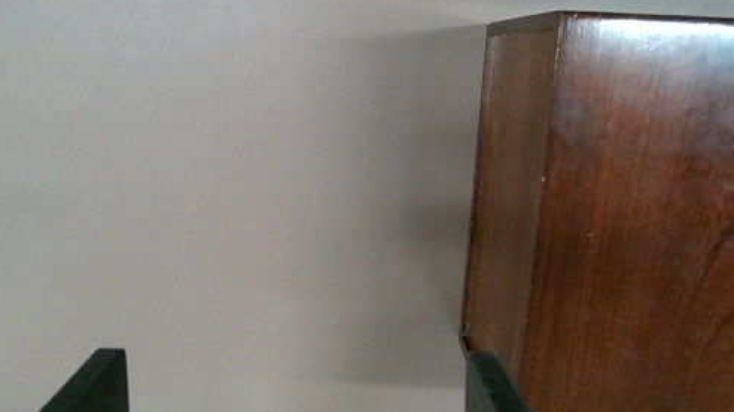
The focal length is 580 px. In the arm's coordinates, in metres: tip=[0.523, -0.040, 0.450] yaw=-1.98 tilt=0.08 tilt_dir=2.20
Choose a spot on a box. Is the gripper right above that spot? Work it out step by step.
Box: pixel (655, 249)
Where the gripper would land: (339, 156)
Offset right in the image ≈ 0.229 m
Offset up in the image ≈ -0.039 m
Image right, in the arm's axes = (cos(yaw), sin(yaw)) = (cos(-1.98), sin(-1.98)) = (-0.398, -0.917)
Image up, in the arm's axes = (-sin(yaw), cos(yaw)) = (0.917, -0.398)
Move = offset right × image right + offset up × image up = 0.229 × (-0.398, -0.917) + (-0.039) × (0.917, -0.398) = (-0.127, -0.194) m
Goal = tip + move = (0.523, -0.040) + (-0.127, -0.194) = (0.396, -0.234) m
Distance to move = √((-0.127)² + (-0.194)²) = 0.232 m
Lined up (within 0.02 m)? 0.232 ≥ 0.02, so no
